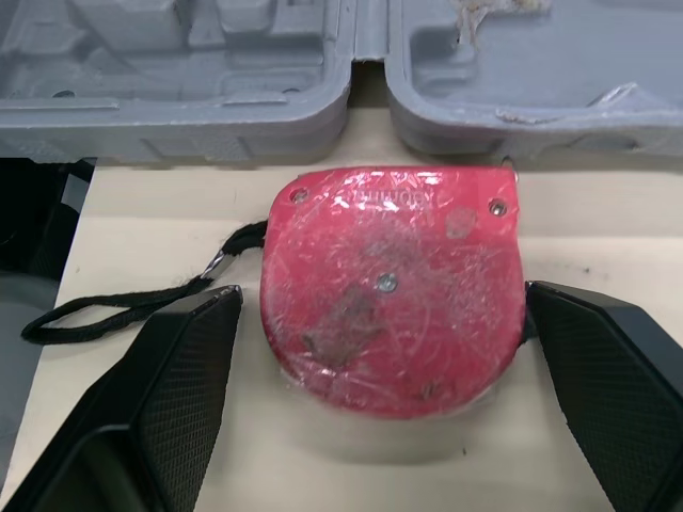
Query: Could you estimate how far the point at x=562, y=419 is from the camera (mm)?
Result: It's roughly 98 millimetres from the lens.
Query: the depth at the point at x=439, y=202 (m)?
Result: I'd estimate 0.091 metres.
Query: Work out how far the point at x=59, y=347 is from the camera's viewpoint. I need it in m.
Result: 0.112 metres or so.
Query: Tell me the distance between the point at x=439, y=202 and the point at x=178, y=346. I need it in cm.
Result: I'd say 6.0 centimetres.
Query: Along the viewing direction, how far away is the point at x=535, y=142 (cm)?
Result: Approximately 10.1 centimetres.
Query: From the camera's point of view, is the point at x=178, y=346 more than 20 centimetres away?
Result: No
